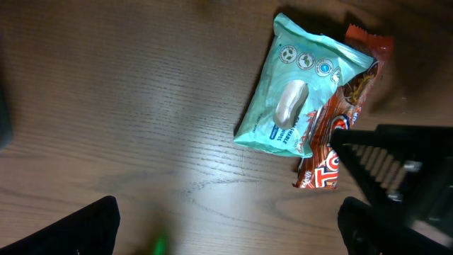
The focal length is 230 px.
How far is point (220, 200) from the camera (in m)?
0.296
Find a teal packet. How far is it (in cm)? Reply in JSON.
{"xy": [312, 64], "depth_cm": 17.9}
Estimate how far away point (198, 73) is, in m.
0.217
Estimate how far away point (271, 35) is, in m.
0.203
